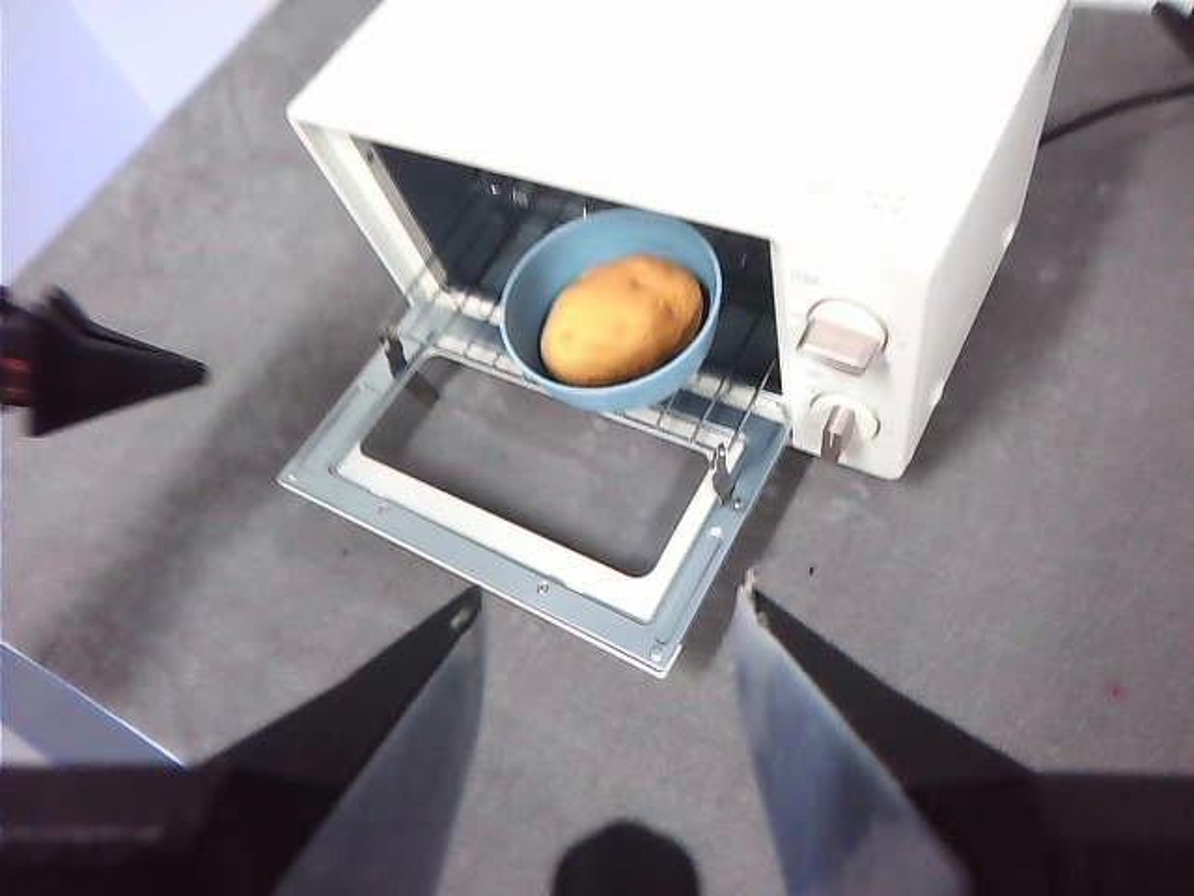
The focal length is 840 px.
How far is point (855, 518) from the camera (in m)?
0.496
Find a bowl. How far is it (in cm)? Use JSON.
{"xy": [527, 307], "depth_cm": 47.4}
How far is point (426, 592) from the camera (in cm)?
53.3
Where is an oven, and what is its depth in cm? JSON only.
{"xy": [747, 94], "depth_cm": 39.4}
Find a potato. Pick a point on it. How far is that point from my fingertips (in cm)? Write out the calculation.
Where the fingertips would meet: pixel (611, 607), depth ≈ 13.4 cm
Potato: pixel (624, 318), depth ≈ 43.2 cm
Forward = object depth − fingertip depth = 43.2 − 13.4 = 29.8 cm
Right of the fingertips ≈ 0.6 cm
Down from the fingertips ≈ -9.1 cm
Straight-line distance = √(forward² + right² + down²) = √(29.8² + 0.6² + (-9.1)²) = 31.2 cm
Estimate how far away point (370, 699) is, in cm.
9.2
